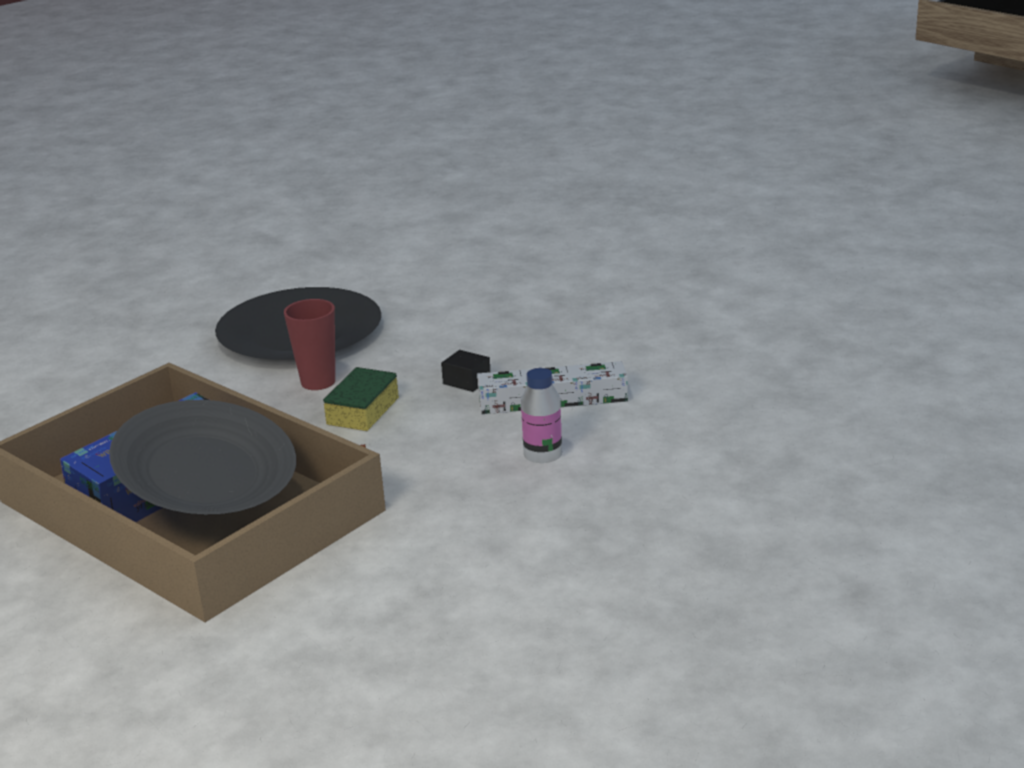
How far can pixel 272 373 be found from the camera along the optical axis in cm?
199.1

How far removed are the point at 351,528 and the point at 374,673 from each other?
0.825ft

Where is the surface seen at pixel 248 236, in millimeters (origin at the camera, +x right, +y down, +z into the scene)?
(-433, -242, 2428)

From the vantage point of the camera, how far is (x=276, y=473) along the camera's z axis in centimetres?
164.5

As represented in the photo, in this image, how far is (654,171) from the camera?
2603 millimetres

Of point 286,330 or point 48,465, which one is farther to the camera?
point 286,330

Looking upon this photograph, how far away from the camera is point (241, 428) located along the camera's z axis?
5.587 ft

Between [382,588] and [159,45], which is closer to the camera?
[382,588]

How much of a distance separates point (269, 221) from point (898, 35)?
1.584 m

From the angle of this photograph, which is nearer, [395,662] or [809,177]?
[395,662]

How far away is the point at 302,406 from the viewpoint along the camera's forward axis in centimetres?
190.5

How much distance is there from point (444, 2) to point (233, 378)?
2.031 meters

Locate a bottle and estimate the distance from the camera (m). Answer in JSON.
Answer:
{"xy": [541, 418], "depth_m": 1.723}

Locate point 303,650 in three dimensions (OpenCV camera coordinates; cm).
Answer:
(-20.6, 26.3, 146.1)

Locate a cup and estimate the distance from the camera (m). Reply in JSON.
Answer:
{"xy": [313, 341], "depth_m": 1.901}

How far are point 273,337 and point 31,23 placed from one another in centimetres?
210.3

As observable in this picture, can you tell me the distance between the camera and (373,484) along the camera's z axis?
1649mm

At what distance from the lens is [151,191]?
2640 millimetres

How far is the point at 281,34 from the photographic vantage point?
11.679 ft
